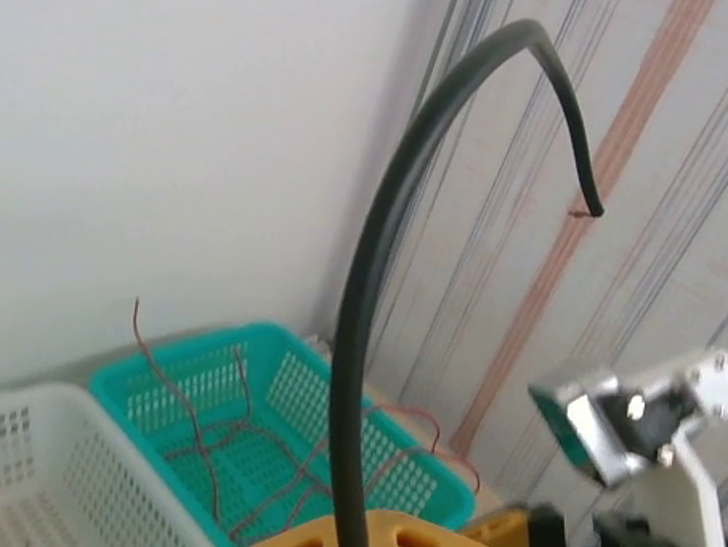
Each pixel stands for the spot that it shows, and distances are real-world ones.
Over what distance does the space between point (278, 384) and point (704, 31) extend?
61.2 cm

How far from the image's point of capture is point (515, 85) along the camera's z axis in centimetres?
78.1

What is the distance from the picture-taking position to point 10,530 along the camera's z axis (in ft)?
1.814

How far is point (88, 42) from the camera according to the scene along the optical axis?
55.0 cm

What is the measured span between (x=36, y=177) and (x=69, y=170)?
1.26 inches

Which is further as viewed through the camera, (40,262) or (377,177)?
(377,177)

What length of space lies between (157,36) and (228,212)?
23.6 centimetres

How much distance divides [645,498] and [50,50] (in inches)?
21.62

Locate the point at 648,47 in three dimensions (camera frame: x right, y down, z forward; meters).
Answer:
(0.302, -0.239, 0.680)

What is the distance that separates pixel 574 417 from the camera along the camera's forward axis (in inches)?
8.43

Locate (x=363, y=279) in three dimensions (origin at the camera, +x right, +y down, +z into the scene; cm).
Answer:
(0.0, 0.1, 6.6)

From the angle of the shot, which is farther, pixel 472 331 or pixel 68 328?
pixel 472 331

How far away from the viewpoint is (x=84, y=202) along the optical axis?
2.042ft

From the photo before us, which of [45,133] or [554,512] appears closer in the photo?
[554,512]

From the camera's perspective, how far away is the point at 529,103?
30.47 inches

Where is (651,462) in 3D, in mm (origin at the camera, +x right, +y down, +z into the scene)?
(99, 65, 211)

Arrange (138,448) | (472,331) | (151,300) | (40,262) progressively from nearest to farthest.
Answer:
(138,448) → (40,262) → (151,300) → (472,331)

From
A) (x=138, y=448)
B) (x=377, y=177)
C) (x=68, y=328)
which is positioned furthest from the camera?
(x=377, y=177)

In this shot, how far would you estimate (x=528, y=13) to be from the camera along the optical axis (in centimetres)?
75.7

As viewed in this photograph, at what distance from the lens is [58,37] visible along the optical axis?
0.530m

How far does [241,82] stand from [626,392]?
58.3cm

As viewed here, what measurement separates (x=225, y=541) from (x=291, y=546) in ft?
1.560

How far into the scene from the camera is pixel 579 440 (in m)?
0.214
